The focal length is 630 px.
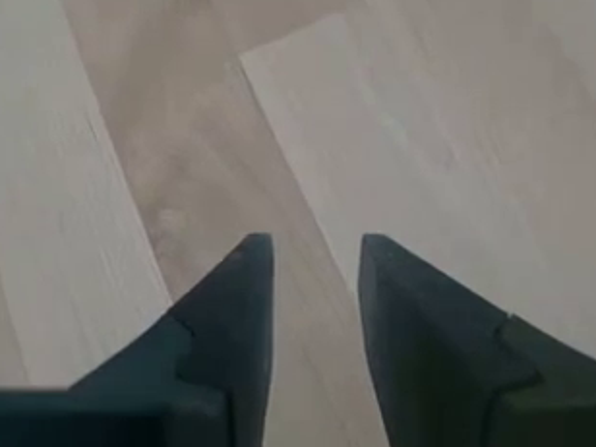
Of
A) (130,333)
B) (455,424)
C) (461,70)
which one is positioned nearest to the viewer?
(455,424)

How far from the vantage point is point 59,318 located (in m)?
0.178

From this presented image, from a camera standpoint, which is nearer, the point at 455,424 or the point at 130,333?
the point at 455,424

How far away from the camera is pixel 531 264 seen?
18.2 centimetres

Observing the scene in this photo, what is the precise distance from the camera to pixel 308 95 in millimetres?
196

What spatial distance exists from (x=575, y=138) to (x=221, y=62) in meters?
0.111

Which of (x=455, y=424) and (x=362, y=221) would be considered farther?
(x=362, y=221)

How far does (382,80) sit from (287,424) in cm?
10.6

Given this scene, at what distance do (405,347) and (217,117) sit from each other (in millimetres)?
126

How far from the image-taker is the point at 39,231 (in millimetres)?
185

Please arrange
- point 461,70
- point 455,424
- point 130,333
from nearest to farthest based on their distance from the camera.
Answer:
point 455,424 < point 130,333 < point 461,70

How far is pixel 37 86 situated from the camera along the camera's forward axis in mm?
198

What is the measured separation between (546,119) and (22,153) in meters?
0.163

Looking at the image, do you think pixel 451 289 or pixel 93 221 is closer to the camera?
pixel 451 289

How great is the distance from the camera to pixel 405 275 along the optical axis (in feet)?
0.293

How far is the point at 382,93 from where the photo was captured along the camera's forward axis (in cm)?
19.6

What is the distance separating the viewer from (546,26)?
0.662 feet

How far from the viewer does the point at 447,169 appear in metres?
0.189

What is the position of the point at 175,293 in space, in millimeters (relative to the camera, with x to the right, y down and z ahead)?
(-36, 20, 180)

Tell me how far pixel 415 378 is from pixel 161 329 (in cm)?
3.3

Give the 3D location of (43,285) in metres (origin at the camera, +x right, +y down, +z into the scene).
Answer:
(-0.075, 0.018, 0.181)

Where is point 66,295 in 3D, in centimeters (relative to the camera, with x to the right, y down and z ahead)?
(-6.8, 2.1, 18.0)
